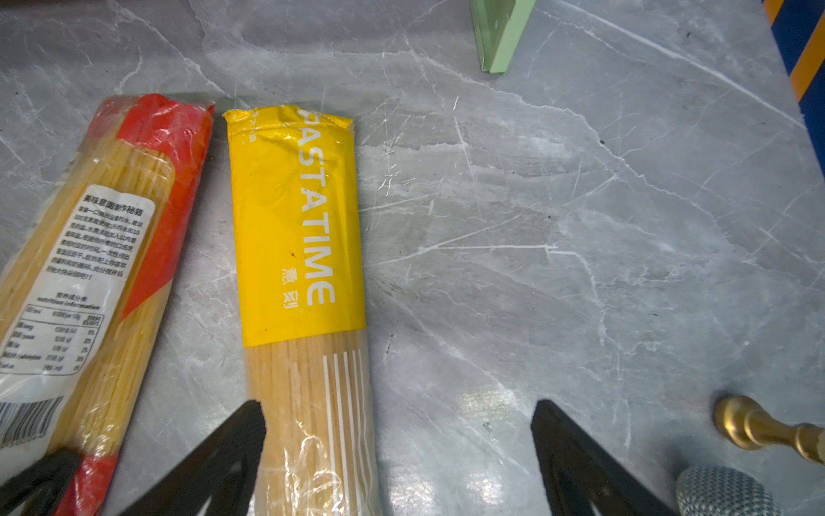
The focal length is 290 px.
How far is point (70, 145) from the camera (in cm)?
21.7
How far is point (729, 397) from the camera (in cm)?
18.8
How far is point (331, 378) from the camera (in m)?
0.154
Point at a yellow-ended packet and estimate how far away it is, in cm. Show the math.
Pixel: (290, 145)
Edges: (287, 106), (306, 336)
Span in pixels = √((306 - 287)² + (336 - 106)²) = 231 px
Physical span ≈ 14.1 cm
Distance from the camera = focal length × physical span / span in pixels = 290 × 14.1 / 231 = 17.7 cm
